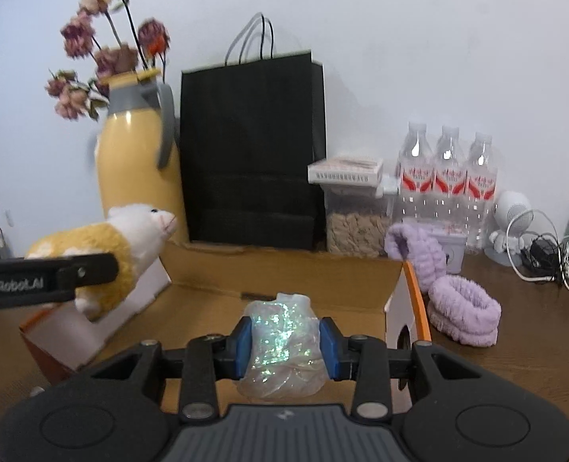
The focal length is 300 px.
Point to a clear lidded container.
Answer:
(356, 222)

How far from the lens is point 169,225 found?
0.780 ft

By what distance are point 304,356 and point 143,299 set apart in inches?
11.80

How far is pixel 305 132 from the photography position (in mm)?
433

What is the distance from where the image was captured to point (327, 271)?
329mm

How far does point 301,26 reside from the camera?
477mm

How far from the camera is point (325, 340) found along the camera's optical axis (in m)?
0.11

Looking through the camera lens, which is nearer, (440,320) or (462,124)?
(440,320)

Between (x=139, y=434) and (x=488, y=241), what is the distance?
61.0 centimetres

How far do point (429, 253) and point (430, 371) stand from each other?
30.7 cm

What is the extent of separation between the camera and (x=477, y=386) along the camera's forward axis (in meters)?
0.05

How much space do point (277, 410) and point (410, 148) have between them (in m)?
0.51

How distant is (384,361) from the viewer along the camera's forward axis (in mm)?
77

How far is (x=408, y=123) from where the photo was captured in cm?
46.2

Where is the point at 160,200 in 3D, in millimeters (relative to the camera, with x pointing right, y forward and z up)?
(-185, 417, 48)

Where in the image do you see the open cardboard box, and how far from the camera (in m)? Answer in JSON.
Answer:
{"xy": [286, 281], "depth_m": 0.347}

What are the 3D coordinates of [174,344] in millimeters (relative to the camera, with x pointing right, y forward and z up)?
(-118, 283, -120)

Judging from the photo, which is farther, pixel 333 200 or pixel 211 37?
pixel 211 37

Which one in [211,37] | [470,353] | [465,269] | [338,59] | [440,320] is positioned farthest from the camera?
[211,37]

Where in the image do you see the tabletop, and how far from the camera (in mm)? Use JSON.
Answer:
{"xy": [533, 325], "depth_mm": 268}
